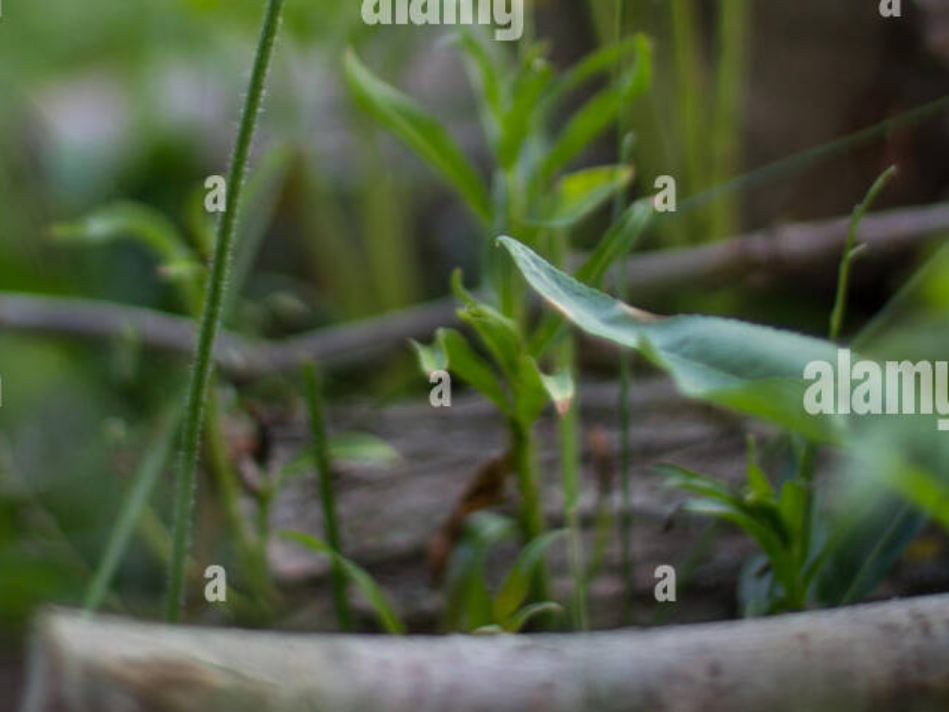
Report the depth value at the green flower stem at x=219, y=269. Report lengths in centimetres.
33.1cm

